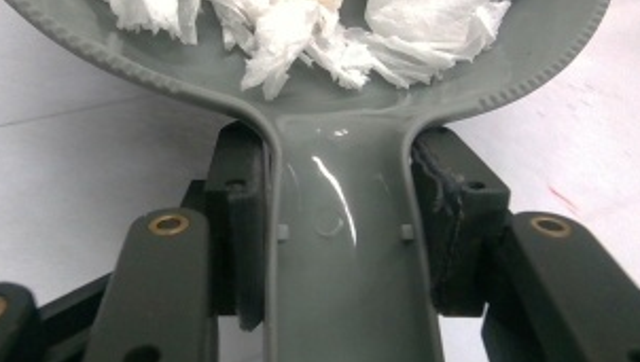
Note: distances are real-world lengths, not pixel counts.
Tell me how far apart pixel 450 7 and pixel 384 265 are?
6.7 cm

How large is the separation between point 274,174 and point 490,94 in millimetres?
50

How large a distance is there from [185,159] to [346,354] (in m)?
0.091

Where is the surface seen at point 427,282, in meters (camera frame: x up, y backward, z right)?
(-0.018, -0.081, 0.019)

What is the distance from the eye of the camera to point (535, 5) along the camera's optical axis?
120mm

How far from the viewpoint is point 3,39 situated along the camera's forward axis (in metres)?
0.146

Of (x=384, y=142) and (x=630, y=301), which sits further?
(x=384, y=142)

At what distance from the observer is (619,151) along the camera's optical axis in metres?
0.189

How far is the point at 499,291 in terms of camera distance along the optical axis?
0.076 metres

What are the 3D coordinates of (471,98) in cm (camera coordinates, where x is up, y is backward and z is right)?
(1.8, -10.1, 3.3)

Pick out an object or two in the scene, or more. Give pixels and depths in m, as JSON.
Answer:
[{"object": "dustpan handle", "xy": [342, 295], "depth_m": 0.079}]

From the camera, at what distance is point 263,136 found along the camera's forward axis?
9.1cm

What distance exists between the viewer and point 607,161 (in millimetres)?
184

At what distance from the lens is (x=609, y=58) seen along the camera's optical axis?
0.214 metres

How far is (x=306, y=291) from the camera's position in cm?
7.9

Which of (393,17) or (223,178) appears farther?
(393,17)

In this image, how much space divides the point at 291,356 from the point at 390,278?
22mm

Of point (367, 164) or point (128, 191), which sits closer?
point (367, 164)
